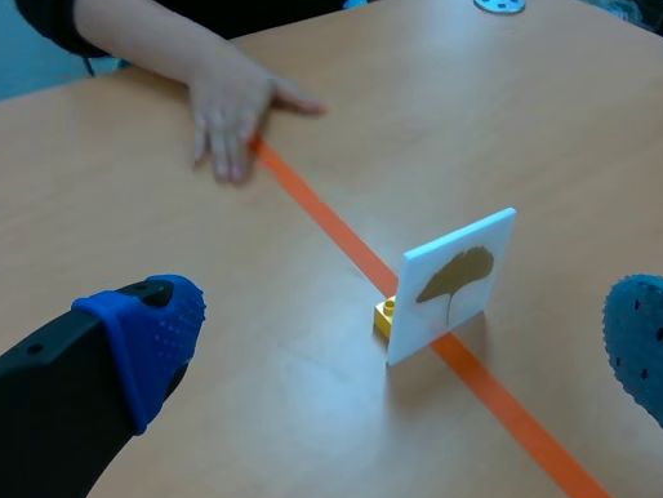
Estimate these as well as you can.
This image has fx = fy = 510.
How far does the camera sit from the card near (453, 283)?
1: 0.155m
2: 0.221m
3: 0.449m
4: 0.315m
4
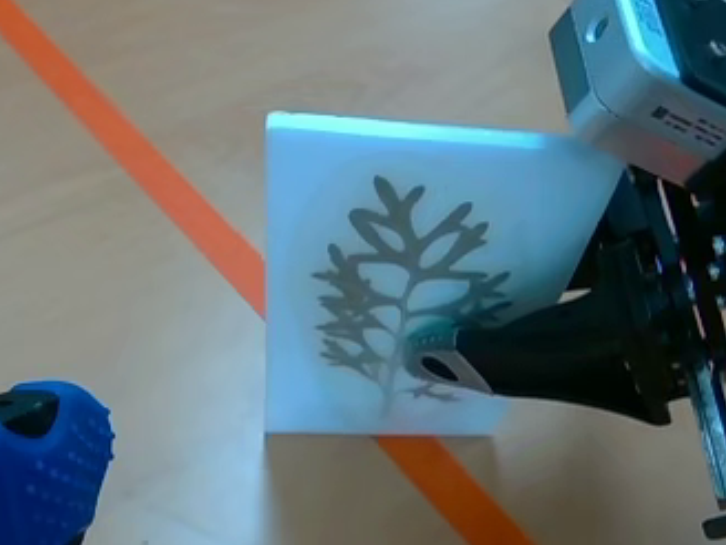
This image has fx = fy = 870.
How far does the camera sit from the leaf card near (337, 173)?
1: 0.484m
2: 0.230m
2
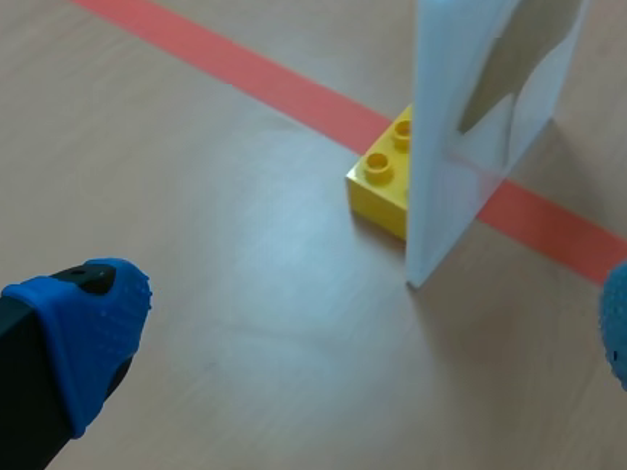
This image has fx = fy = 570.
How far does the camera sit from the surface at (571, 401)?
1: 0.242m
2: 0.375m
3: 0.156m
3
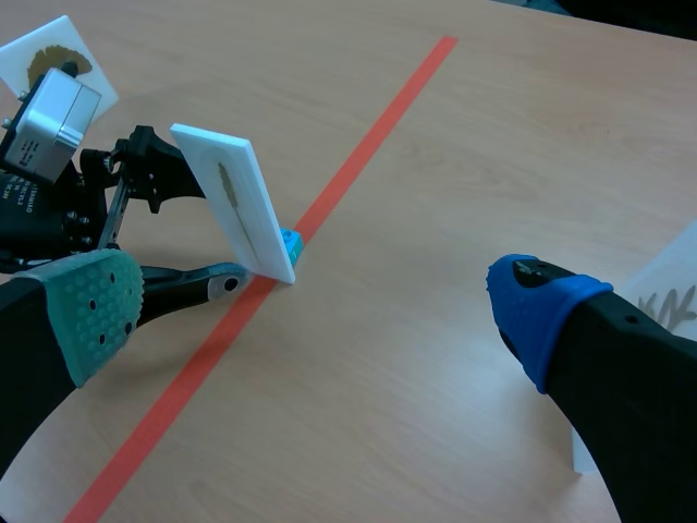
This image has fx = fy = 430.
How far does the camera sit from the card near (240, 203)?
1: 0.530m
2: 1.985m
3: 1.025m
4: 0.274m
4
